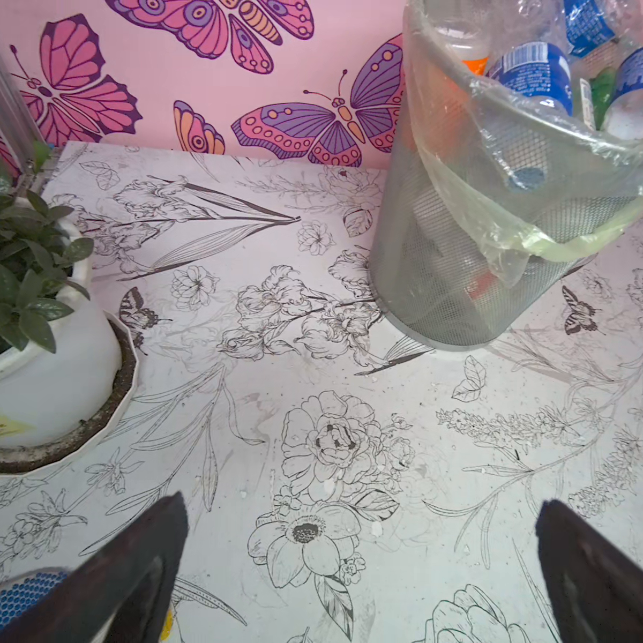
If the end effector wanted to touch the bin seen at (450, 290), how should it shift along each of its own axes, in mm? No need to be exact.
92 mm right, 61 mm down, 287 mm forward

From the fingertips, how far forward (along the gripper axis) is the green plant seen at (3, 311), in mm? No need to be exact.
125 mm

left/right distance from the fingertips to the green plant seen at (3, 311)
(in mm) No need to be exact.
208 mm left

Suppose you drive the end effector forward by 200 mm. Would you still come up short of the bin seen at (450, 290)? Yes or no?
Yes

